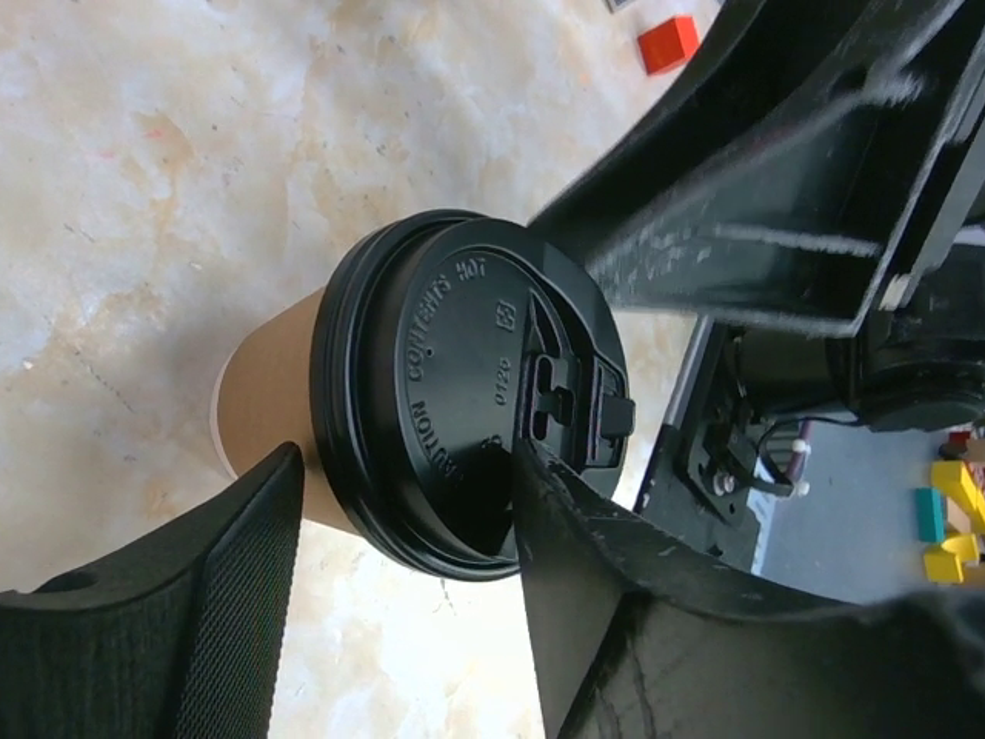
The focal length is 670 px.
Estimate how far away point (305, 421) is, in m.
0.14
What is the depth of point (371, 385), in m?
0.13
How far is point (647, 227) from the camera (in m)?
0.17
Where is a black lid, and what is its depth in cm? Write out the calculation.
Location: (470, 361)
Endpoints: (434, 211), (504, 575)
Apparent size = sqrt((504 - 434)**2 + (575 - 211)**2) = 371 px
Actual size ~ 8.2 cm
Distance = focal length * actual size / apparent size = 670 * 8.2 / 371 = 14.8 cm
